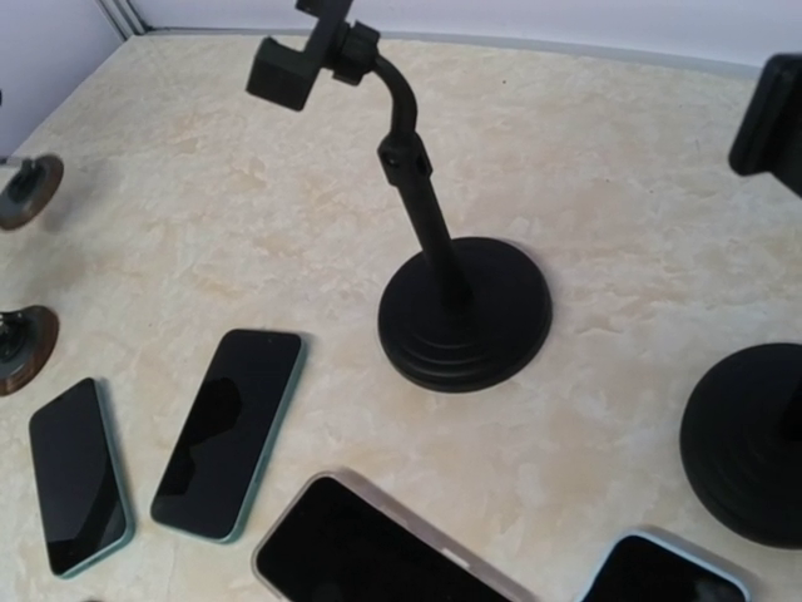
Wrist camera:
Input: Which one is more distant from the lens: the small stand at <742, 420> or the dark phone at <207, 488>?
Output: the dark phone
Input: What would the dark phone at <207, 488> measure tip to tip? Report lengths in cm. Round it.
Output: 14 centimeters
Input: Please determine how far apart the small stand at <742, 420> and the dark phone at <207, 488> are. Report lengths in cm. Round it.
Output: 31 centimeters
